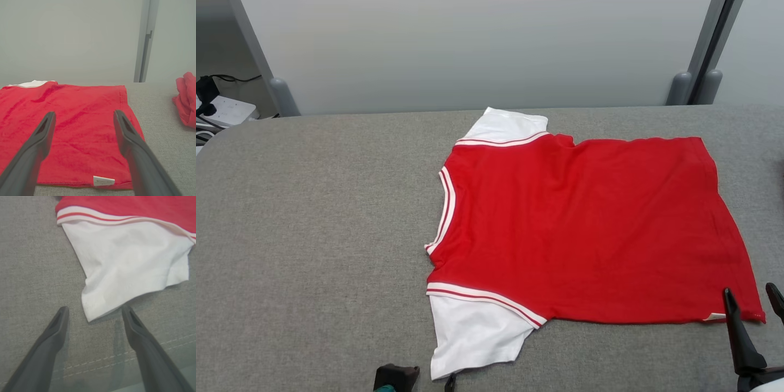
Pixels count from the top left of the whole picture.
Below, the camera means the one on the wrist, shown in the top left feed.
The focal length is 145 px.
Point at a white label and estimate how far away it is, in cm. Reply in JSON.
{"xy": [103, 180], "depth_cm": 18.9}
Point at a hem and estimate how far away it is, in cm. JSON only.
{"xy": [71, 186], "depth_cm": 19.9}
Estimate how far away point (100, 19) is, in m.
0.664
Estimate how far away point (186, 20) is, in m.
0.618
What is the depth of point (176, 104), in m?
0.315
